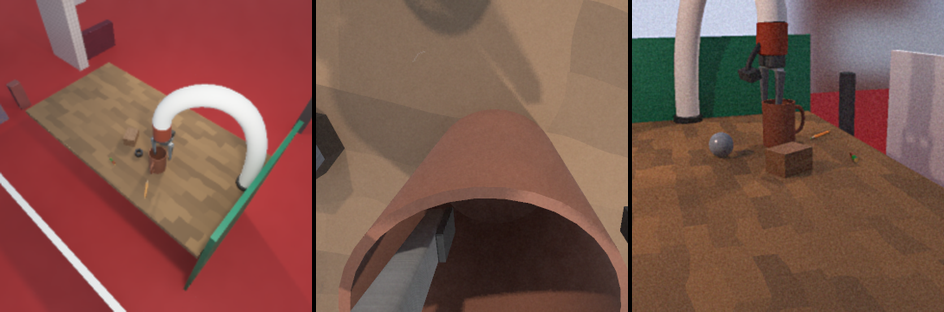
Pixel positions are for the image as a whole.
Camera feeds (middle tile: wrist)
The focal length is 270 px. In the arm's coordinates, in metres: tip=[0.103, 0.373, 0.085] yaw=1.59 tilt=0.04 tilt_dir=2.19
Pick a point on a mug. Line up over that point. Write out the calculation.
Mug: pixel (499, 233)
Going straight down, the gripper lands at: (523, 155)
Offset right in the picture ≈ -0.016 m
Offset up in the picture ≈ -0.049 m
Picture right, in the arm's axes = (cos(yaw), sin(yaw)) = (cos(1.59), sin(1.59)) = (-0.019, 1.000)
Picture up, in the arm's axes = (-sin(yaw), cos(yaw)) = (-1.000, -0.019)
Move = offset right × picture right + offset up × picture up = -0.016 × (-0.019, 1.000) + (-0.049) × (-1.000, -0.019) = (0.049, -0.015) m
Goal = tip + move = (0.103, 0.373) + (0.049, -0.015) = (0.152, 0.358) m
Distance to move = √(0.049² + (-0.015)²) = 0.051 m
Lined up before the move (within 0.02 m)? 0.051 ≥ 0.02, so no
